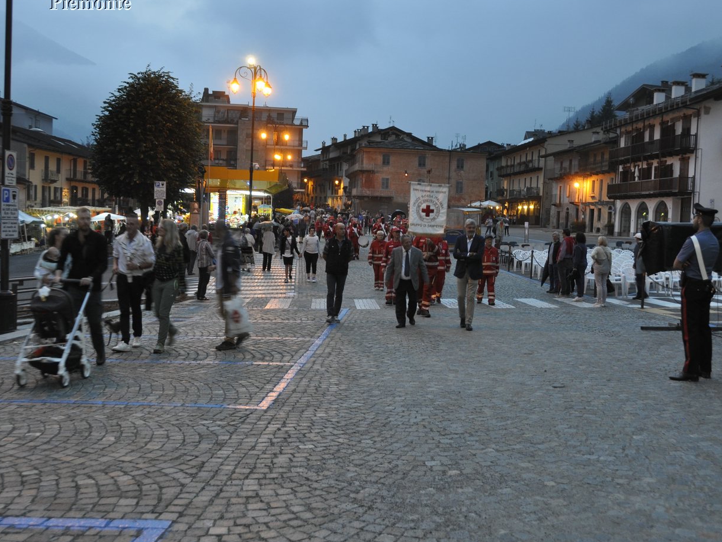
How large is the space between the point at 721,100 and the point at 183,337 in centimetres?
4534

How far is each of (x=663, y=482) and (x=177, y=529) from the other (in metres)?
3.21

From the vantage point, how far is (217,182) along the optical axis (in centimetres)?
3925

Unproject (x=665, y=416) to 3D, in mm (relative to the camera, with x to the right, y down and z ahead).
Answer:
(2911, 1392, 6652)

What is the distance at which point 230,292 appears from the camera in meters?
10.4

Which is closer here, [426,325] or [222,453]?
[222,453]

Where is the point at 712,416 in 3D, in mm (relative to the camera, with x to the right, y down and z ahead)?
(3364, 1392, 6625)

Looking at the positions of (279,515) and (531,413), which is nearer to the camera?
(279,515)

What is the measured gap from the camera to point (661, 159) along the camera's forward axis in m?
52.4

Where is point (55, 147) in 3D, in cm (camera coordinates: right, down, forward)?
(-2863, -1160, 6855)

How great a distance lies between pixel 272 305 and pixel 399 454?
11.9m

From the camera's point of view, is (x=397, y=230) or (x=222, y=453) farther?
(x=397, y=230)

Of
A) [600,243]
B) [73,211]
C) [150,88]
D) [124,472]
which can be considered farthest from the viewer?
[73,211]

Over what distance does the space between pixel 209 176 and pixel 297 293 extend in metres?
21.9

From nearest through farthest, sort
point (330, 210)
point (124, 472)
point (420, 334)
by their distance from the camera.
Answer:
point (124, 472), point (420, 334), point (330, 210)

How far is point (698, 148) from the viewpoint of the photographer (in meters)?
46.9

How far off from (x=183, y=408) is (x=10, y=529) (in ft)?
9.47

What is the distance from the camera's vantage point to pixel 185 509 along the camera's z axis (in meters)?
4.42

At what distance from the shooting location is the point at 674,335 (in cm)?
1267

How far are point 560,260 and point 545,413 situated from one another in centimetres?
1411

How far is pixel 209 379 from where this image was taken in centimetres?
847

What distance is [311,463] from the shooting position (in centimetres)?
534

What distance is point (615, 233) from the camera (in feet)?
198
